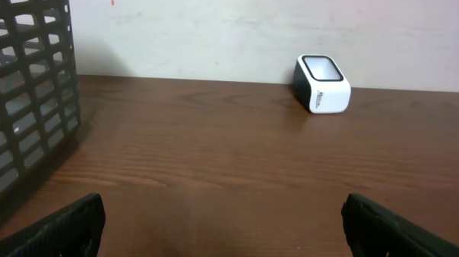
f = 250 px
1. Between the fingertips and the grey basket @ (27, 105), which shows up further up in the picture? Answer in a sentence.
The grey basket @ (27, 105) is further up in the picture.
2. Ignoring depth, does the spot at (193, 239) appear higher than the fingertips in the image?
No.
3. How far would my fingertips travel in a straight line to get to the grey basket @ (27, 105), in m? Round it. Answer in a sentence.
From the end effector fingertips to the grey basket it is 0.26 metres.
